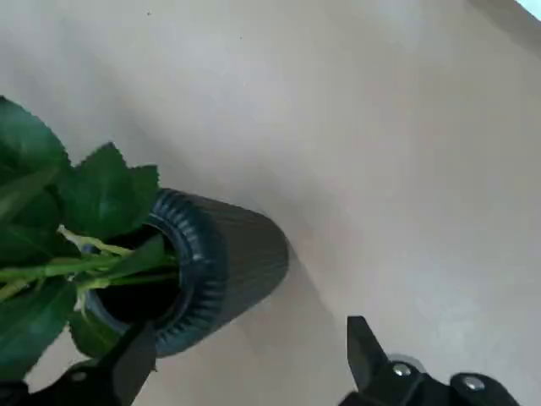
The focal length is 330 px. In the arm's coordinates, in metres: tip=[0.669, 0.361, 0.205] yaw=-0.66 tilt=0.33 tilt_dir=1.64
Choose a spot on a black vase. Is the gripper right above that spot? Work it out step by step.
Black vase: at (230, 249)
Where the gripper would land: (305, 280)
Offset right in the image ≈ -0.027 m
Offset up in the image ≈ 0.033 m
Image right, in the arm's axes = (cos(yaw), sin(yaw)) = (cos(-0.66), sin(-0.66)) = (0.790, -0.613)
Image up, in the arm's axes = (-sin(yaw), cos(yaw)) = (0.613, 0.790)
Move = offset right × image right + offset up × image up = -0.027 × (0.790, -0.613) + 0.033 × (0.613, 0.790) = (-0.001, 0.043) m
New position = tip + move = (0.669, 0.361) + (-0.001, 0.043) = (0.668, 0.404) m
Distance to move = √((-0.001)² + 0.043²) = 0.043 m
Lined up (within 0.02 m)? 0.043 ≥ 0.02, so no
